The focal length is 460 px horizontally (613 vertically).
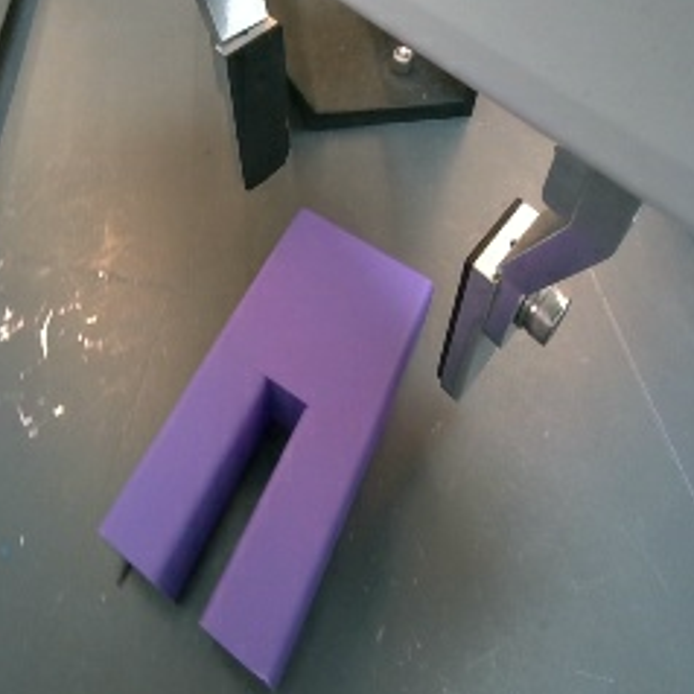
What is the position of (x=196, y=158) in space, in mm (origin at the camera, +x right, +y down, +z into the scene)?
(-66, -62, 197)

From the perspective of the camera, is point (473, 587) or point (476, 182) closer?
point (473, 587)

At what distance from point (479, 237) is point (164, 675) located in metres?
0.158

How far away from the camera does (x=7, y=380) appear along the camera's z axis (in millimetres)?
148

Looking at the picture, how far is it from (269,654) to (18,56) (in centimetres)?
24.8

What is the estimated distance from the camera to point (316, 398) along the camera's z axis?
130mm

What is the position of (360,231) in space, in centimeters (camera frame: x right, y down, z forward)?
(0.5, -3.5, 18.5)

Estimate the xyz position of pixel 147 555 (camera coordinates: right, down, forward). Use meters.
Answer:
(-0.049, 0.038, 0.109)

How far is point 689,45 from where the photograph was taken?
0.168 feet

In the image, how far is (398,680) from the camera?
0.120 metres

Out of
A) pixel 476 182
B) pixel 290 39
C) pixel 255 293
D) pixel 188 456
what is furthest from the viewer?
pixel 290 39

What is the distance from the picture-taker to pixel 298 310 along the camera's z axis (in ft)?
0.467

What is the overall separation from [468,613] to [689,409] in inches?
3.89

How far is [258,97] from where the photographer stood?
15.0 centimetres

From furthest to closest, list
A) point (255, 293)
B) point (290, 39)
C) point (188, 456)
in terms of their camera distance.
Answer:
point (290, 39)
point (255, 293)
point (188, 456)

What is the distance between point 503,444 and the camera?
0.150 metres

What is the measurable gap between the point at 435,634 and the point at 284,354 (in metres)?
0.073

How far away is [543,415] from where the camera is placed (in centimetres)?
15.6

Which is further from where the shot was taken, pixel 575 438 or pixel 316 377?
pixel 575 438

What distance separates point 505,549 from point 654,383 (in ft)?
0.251

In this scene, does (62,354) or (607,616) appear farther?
(62,354)

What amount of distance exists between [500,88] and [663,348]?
0.462 ft

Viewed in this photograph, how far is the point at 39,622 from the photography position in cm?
11.9
